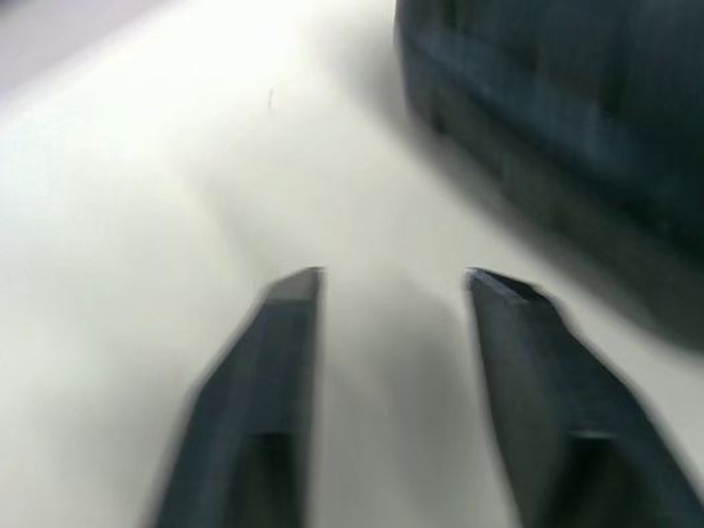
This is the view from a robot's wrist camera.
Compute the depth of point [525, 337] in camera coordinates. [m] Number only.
0.074
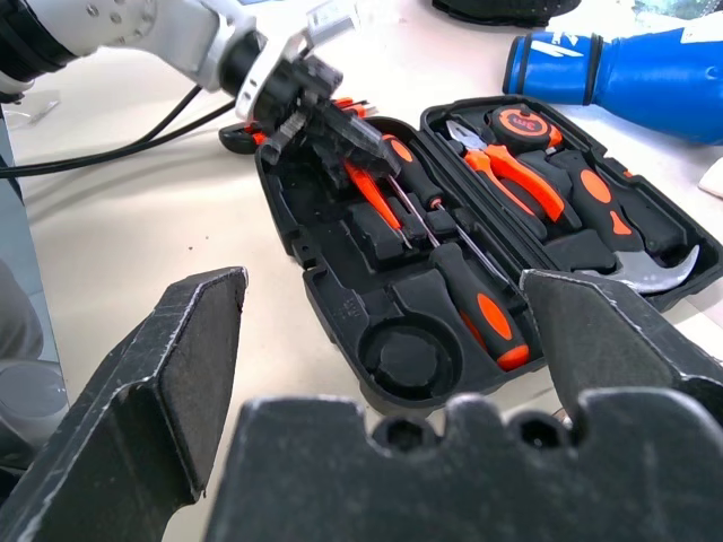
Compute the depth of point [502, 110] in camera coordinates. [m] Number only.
0.413
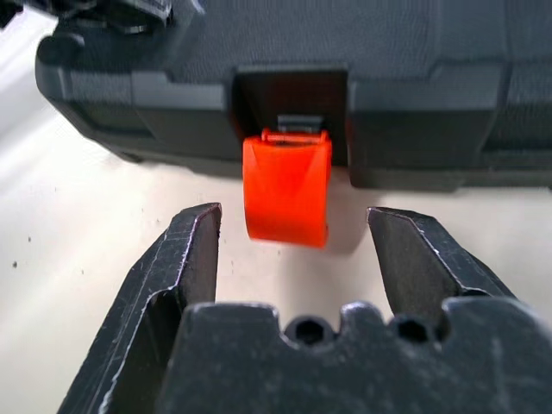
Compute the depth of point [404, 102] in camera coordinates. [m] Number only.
0.093
